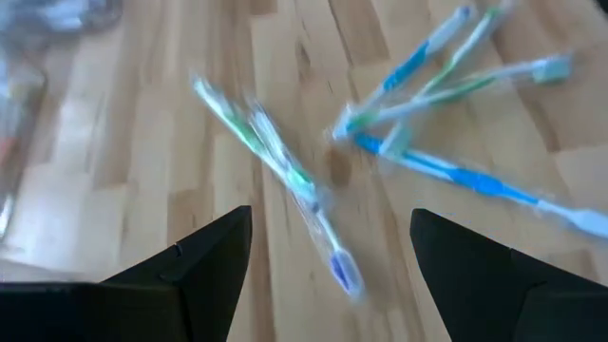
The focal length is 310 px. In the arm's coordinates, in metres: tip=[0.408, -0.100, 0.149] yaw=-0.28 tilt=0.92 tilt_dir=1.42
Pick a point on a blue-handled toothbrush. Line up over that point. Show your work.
Blue-handled toothbrush: at (590, 219)
Where the gripper would land: (350, 287)
Offset right in the image ≈ 0.153 m
Offset up in the image ≈ 0.034 m
Image right, in the arm's axes = (cos(yaw), sin(yaw)) = (cos(-0.28), sin(-0.28)) = (0.961, -0.276)
Image up, in the arm's axes = (-sin(yaw), cos(yaw)) = (0.276, 0.961)
Move = offset right × image right + offset up × image up = 0.153 × (0.961, -0.276) + 0.034 × (0.276, 0.961) = (0.156, -0.010) m
Target = tip + move = (0.408, -0.100) + (0.156, -0.010) = (0.564, -0.110) m
Length of the move = √(0.156² + (-0.010)²) = 0.156 m
Lined up before the move (within 0.02 m)? 0.156 ≥ 0.02, so no
